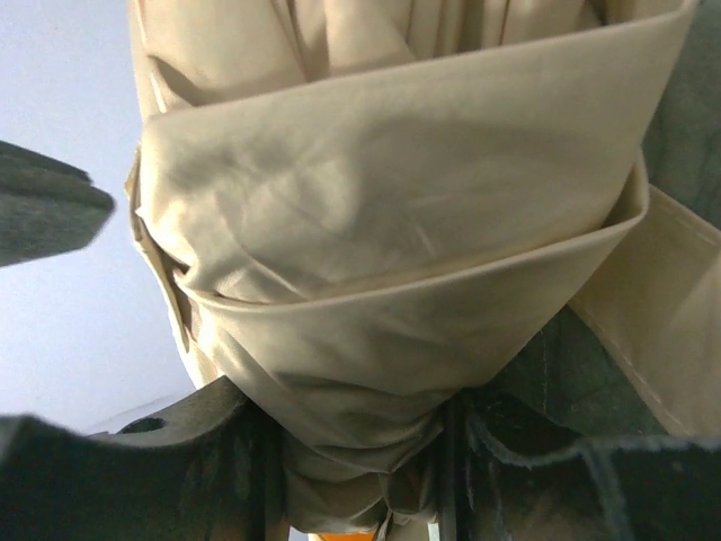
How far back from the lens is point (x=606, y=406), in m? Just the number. 0.091
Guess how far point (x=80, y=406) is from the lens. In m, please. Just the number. 0.736
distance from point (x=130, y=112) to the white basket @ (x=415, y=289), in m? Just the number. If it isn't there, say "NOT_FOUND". NOT_FOUND
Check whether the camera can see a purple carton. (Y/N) N.
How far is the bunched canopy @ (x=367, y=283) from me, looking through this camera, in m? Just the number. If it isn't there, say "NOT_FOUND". 0.069
